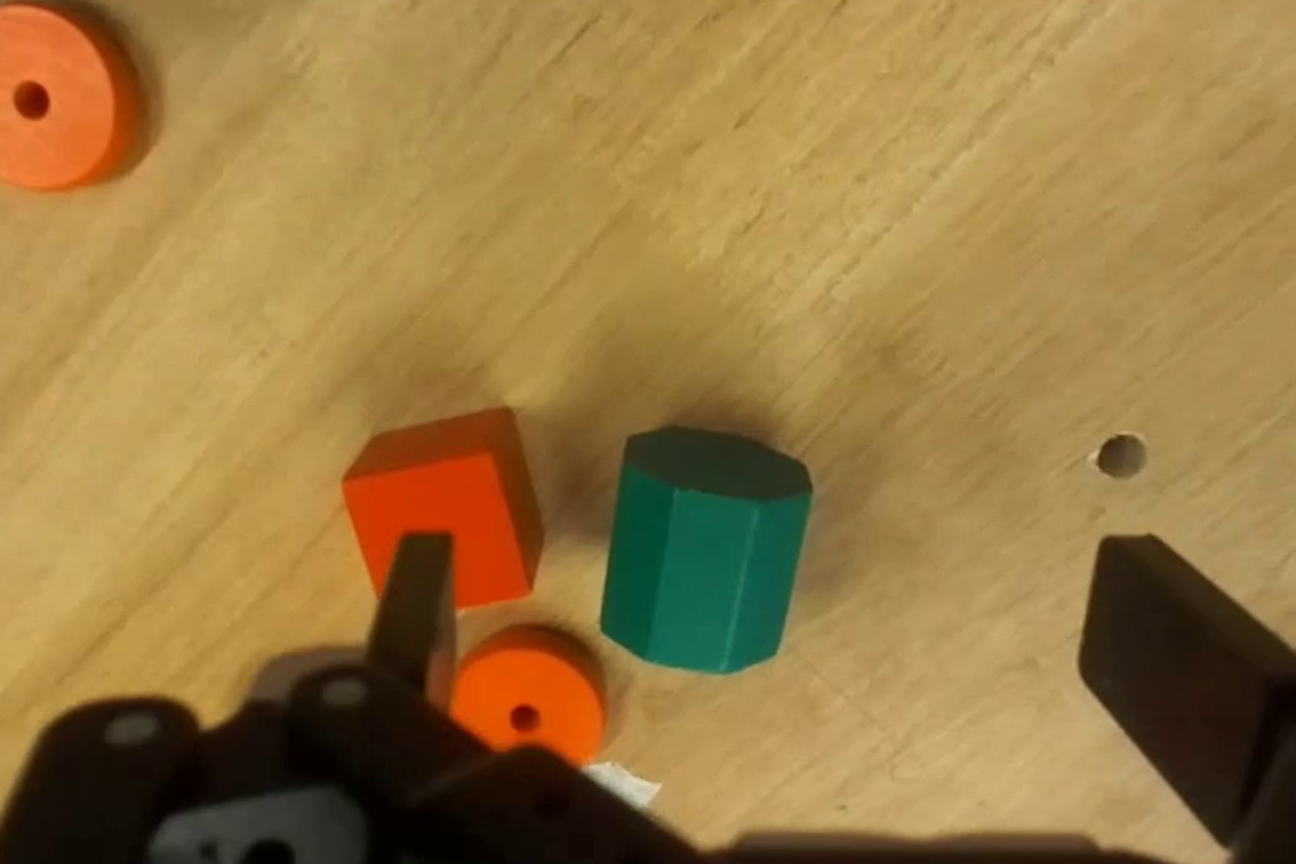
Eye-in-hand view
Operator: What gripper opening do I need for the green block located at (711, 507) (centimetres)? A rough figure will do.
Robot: 4
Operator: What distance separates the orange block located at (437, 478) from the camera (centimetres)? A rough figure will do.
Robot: 23
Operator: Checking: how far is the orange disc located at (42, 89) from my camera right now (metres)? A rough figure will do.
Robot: 0.24
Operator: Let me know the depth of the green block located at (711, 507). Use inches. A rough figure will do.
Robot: 9
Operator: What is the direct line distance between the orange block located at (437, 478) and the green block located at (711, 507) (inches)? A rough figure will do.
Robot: 2
